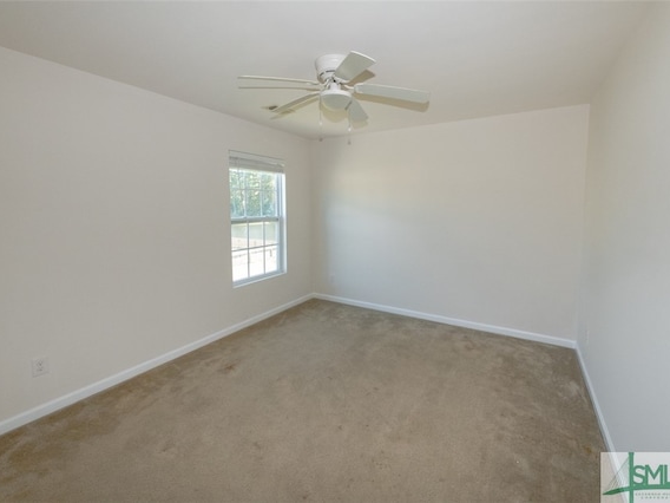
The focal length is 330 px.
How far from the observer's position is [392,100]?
2.88 m

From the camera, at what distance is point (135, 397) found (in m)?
2.48

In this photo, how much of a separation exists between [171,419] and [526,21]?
3120mm

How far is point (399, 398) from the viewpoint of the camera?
2442 mm

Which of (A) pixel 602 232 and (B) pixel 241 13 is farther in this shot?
(A) pixel 602 232

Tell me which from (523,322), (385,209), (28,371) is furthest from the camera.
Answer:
(385,209)

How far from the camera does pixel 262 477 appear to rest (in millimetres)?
1748

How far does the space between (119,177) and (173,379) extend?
1.65m

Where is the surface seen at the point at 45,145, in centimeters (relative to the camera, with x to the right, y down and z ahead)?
(-188, -69, 220)

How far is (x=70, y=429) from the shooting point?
7.02ft

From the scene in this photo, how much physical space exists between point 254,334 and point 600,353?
3070 mm

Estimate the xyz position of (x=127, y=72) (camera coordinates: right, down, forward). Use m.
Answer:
(-1.45, -1.25, 2.35)

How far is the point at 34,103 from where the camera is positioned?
214 cm

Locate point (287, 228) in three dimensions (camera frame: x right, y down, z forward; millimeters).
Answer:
(-630, -307, 4403)

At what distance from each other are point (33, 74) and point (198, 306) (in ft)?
6.91

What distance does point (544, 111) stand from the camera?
10.2 feet

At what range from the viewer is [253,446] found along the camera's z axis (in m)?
1.97

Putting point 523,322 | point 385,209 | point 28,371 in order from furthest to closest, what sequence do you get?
point 385,209, point 523,322, point 28,371

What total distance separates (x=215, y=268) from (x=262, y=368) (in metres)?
1.19

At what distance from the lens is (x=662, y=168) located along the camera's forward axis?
4.41ft

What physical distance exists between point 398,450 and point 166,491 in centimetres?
123

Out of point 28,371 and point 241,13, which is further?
point 28,371

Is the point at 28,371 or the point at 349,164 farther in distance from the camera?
the point at 349,164
